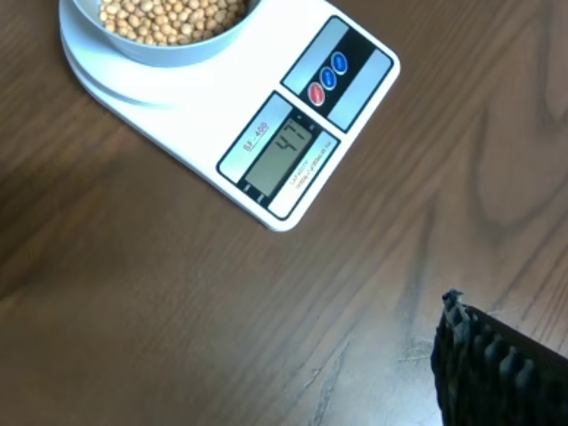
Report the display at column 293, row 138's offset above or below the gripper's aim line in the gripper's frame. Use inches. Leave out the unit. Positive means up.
-1.9
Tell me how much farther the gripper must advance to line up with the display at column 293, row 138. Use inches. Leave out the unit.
8.4
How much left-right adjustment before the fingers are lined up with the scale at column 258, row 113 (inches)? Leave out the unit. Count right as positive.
1.1
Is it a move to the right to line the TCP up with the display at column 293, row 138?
yes
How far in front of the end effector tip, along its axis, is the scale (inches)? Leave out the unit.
8.7
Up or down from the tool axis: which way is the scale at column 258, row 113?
down
